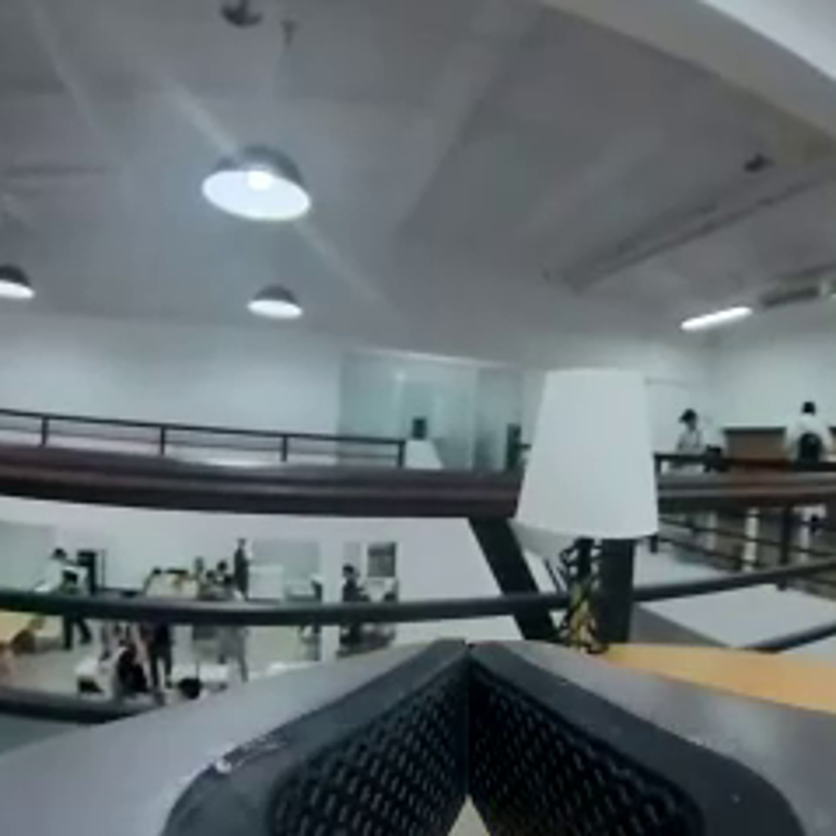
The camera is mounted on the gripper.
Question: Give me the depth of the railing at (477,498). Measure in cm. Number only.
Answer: 85.7

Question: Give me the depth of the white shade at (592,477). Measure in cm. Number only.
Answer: 52.6

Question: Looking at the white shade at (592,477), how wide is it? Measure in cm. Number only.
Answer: 12.7

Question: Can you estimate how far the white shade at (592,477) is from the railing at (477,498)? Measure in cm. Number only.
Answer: 35.8

